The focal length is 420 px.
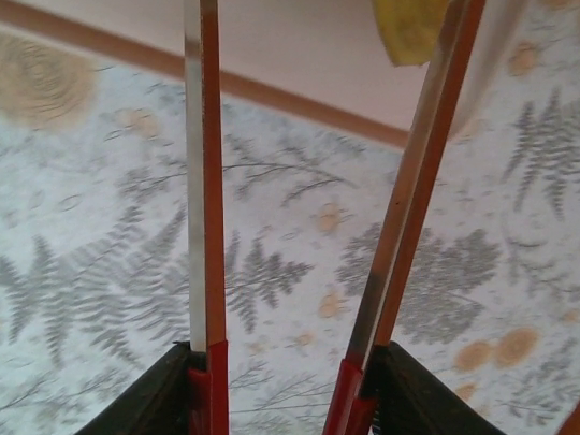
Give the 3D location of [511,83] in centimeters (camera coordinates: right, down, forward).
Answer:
(12.1, -7.3, 23.2)

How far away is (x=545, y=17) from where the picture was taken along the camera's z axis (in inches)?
8.76

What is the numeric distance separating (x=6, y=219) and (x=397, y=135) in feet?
0.619

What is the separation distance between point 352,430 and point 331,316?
17.9 cm

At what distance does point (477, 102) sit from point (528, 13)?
0.050 meters

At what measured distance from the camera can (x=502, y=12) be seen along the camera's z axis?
0.687ft

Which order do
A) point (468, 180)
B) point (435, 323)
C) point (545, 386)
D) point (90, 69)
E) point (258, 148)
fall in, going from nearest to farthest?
point (90, 69)
point (258, 148)
point (468, 180)
point (435, 323)
point (545, 386)

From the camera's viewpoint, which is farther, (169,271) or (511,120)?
(511,120)

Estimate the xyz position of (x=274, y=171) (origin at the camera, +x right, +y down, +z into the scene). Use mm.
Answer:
(-8, -23, 209)

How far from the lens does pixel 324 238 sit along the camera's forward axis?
9.23 inches

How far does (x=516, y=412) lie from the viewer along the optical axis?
14.64 inches

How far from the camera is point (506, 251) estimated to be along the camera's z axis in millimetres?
285

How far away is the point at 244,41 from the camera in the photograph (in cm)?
17.8

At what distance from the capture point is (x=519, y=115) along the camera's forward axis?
24.2 centimetres

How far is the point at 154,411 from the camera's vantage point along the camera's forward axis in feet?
0.210

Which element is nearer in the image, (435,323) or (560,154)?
(560,154)

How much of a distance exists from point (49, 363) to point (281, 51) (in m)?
0.195

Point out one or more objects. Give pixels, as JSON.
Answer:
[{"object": "pastry", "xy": [409, 3]}]
